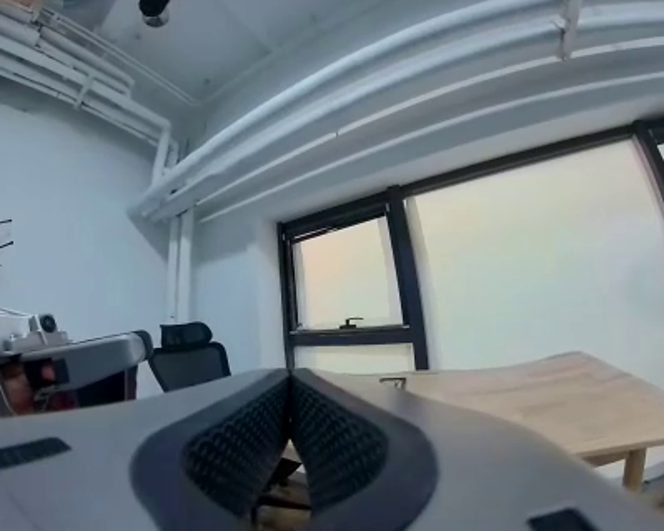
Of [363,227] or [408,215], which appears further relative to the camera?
[363,227]

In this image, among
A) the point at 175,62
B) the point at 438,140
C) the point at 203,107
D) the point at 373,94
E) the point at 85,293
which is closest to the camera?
the point at 373,94

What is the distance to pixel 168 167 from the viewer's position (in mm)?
1819

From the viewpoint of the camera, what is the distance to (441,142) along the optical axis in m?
1.184

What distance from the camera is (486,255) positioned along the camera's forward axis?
135.1 cm

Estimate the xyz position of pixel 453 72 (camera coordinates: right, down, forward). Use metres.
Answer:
(0.568, -0.830, 0.882)

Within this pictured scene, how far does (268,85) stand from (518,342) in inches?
97.92

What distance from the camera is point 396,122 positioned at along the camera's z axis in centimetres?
125.7

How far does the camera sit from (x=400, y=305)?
1535 millimetres

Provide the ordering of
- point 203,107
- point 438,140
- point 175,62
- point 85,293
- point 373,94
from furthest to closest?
point 203,107 > point 175,62 > point 85,293 > point 438,140 > point 373,94

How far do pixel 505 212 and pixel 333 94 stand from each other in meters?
1.158

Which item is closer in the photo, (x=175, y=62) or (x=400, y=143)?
(x=400, y=143)

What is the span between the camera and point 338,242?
1.782 m

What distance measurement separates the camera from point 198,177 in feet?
5.039

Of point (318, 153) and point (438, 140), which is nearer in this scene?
point (438, 140)

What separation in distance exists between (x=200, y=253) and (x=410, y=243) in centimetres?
170.6

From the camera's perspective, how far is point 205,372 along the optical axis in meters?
1.290

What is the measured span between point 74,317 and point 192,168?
1407 mm

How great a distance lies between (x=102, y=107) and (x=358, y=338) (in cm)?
265.8

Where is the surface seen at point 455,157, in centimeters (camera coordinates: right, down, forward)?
(69.3, -57.8, 125.4)

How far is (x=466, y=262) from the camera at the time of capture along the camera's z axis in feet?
4.598

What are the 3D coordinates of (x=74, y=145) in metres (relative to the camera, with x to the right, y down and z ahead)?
(-2.103, -0.958, 1.258)

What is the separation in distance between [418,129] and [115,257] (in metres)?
2.388
